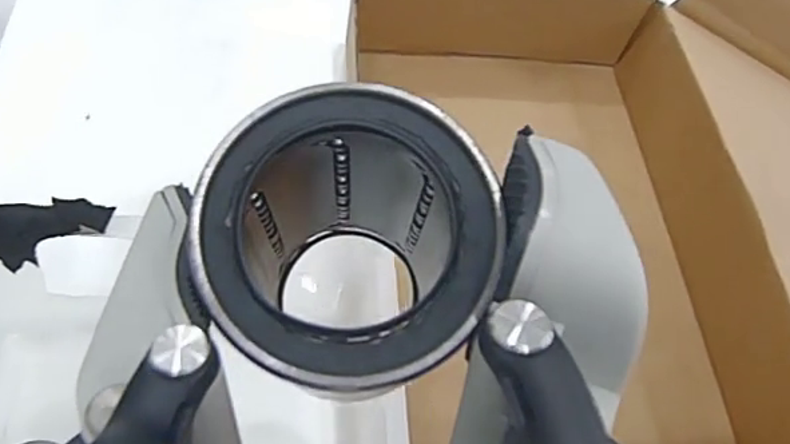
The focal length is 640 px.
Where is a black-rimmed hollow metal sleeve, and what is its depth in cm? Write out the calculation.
Pixel: (353, 356)
Opposite edges: (281, 377), (413, 95)
Span in the image = sqrt((413 - 281)^2 + (377 - 95)^2) = 311 px
Real span ≈ 5.3 cm
Depth = focal length * real span / span in the image = 640 * 5.3 / 311 = 10.9 cm
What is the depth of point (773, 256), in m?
0.326
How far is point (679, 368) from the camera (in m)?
0.356
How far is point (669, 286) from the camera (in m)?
0.384
